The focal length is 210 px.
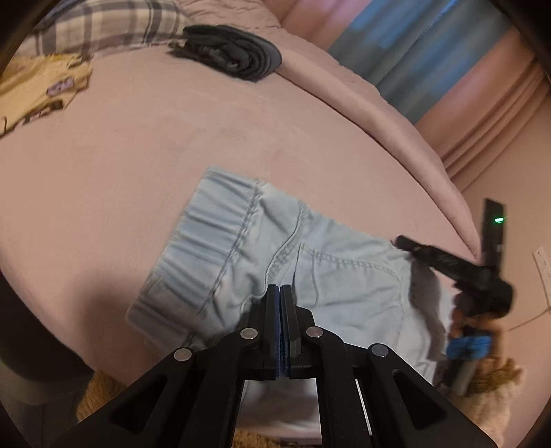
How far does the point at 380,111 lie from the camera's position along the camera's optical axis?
54.4cm

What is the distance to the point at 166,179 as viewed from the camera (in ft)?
0.502

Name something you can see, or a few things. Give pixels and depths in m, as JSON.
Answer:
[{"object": "pink bed", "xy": [172, 155], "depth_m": 0.168}, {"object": "pants", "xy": [310, 276], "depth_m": 0.159}]

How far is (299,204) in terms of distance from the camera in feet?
0.598

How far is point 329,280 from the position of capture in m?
0.167

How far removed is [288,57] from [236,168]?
53.5 centimetres

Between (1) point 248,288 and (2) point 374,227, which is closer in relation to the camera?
(1) point 248,288

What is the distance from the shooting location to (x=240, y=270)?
0.128 meters

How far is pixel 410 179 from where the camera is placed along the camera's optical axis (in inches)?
22.66

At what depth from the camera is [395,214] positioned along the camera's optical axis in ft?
1.122

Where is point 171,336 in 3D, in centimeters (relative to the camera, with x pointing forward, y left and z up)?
(9.6, 5.7, -5.6)

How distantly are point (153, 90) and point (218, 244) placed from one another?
0.257 meters

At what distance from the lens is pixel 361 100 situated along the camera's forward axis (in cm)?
52.0

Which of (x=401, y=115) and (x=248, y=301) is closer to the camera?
(x=248, y=301)

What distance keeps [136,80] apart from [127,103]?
0.085m

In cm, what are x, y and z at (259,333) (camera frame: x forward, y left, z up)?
(7.6, 0.6, -3.8)

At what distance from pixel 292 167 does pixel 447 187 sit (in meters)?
0.755
